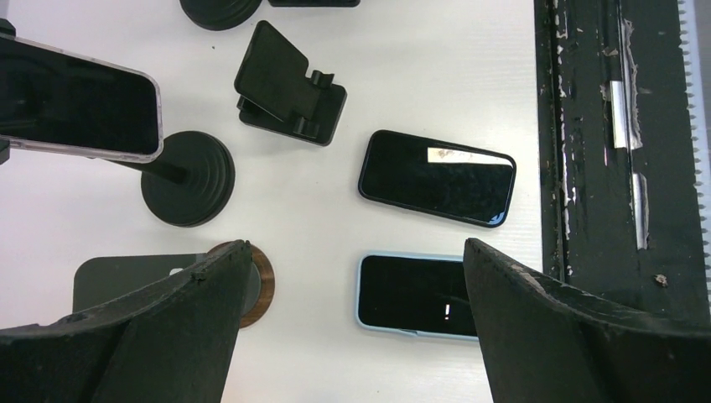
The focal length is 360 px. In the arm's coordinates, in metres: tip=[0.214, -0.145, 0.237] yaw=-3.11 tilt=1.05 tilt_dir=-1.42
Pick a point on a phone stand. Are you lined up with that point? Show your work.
Phone stand: at (289, 105)
Spot straight below the gripper: (402, 255)
Gap right in the picture ≈ -0.101 m
Gap up in the picture ≈ 0.144 m
Picture right, in the arm's axes = (cos(yaw), sin(yaw)) = (cos(-3.11), sin(-3.11)) = (-1.000, -0.032)
Picture up, in the arm's axes = (-sin(yaw), cos(yaw)) = (0.032, -1.000)
Move = gap right × picture right + gap up × picture up = -0.101 × (-1.000, -0.032) + 0.144 × (0.032, -1.000) = (0.106, -0.141) m
Target = tip + move = (0.214, -0.145) + (0.106, -0.141) = (0.320, -0.286) m
Distance to move = √(0.106² + (-0.141)²) = 0.176 m
Lined up (within 0.02 m)? 0.176 ≥ 0.02, so no
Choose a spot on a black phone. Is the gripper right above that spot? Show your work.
Black phone: at (80, 104)
Spot straight below the gripper: (402, 255)
Gap right in the picture ≈ -0.205 m
Gap up in the picture ≈ 0.102 m
Picture right, in the arm's axes = (cos(yaw), sin(yaw)) = (cos(-3.11), sin(-3.11)) = (-1.000, -0.032)
Picture up, in the arm's axes = (-sin(yaw), cos(yaw)) = (0.032, -1.000)
Move = gap right × picture right + gap up × picture up = -0.205 × (-1.000, -0.032) + 0.102 × (0.032, -1.000) = (0.208, -0.095) m
Target = tip + move = (0.214, -0.145) + (0.208, -0.095) = (0.422, -0.240) m
Distance to move = √(0.208² + (-0.095)²) = 0.229 m
Lined up (within 0.02 m)? 0.229 ≥ 0.02, so no
